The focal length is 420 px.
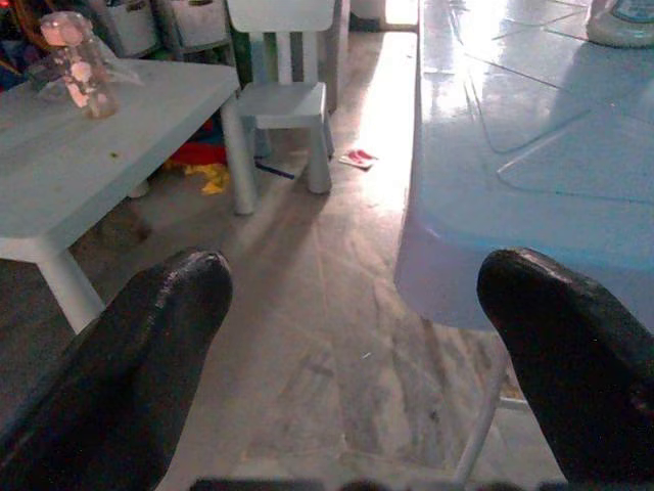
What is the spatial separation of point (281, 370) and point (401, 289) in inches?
31.56

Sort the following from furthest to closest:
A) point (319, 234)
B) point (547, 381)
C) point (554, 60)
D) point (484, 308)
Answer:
1. point (319, 234)
2. point (554, 60)
3. point (484, 308)
4. point (547, 381)

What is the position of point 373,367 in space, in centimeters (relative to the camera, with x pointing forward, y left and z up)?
(93.3, -9.8, -27.0)

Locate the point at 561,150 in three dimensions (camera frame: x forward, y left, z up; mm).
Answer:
(180, -101, 42)

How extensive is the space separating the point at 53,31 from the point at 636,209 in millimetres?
932

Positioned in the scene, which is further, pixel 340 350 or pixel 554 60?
pixel 340 350

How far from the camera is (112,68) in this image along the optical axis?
990 millimetres

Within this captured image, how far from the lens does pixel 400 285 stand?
7.17 inches

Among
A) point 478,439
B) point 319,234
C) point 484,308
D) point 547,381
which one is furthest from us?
point 319,234

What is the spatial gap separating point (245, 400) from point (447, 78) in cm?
80.1

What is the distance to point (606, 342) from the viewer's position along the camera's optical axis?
0.065m

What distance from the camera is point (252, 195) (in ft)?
4.233

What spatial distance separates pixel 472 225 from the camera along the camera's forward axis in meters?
0.146

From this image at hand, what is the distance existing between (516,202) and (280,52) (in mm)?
1386

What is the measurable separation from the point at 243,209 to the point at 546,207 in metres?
1.200

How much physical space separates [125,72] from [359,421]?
96.1 cm

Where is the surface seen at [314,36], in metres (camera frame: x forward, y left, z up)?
(1.345, 0.049, 0.681)

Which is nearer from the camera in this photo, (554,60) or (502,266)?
(502,266)

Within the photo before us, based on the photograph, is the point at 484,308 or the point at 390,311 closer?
the point at 484,308

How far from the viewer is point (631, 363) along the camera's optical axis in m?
0.061

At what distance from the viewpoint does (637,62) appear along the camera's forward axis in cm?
28.4

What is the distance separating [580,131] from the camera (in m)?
0.194

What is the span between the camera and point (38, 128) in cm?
83.0
